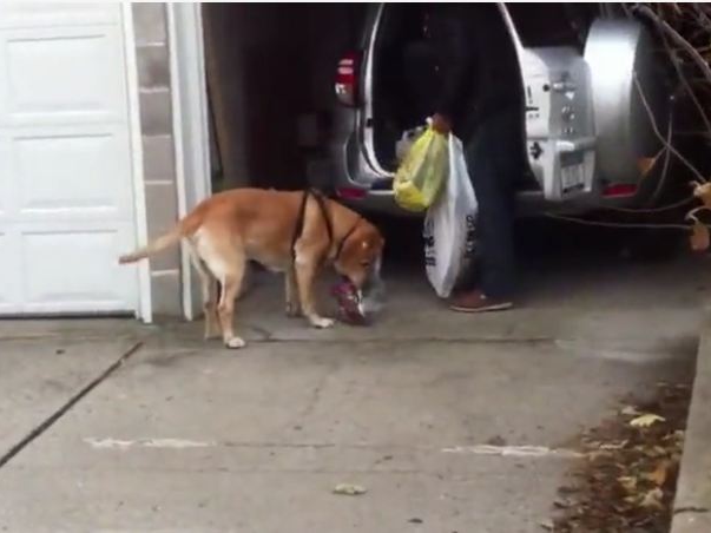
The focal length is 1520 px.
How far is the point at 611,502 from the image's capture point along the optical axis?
5173 millimetres

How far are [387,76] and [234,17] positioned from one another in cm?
134

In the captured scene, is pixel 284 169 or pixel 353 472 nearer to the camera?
pixel 353 472

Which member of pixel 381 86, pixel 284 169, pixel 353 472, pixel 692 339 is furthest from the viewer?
pixel 284 169

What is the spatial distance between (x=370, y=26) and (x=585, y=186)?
170 cm

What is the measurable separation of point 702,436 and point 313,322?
3.11m

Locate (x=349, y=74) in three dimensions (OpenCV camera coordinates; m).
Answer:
(-0.03, -1.08, 8.58)

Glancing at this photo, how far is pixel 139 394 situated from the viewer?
270 inches

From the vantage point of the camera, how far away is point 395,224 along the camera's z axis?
34.5ft

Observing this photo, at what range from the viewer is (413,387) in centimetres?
677

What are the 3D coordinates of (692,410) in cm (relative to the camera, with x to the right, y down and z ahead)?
(123, 52, 552)

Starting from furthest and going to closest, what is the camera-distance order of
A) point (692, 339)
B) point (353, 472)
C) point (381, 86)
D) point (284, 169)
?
point (284, 169), point (381, 86), point (692, 339), point (353, 472)

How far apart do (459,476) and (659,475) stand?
0.73 m

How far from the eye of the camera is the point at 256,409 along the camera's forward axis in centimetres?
654

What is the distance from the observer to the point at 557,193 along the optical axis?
25.5ft

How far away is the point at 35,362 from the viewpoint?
24.7ft

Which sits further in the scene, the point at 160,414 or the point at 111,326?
the point at 111,326

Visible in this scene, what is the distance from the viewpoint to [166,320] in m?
8.13

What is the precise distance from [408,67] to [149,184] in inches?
72.3

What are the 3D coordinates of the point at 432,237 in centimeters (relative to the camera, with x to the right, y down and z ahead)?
(41, -15, 809)

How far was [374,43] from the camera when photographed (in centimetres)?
873

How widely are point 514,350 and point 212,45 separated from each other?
300cm
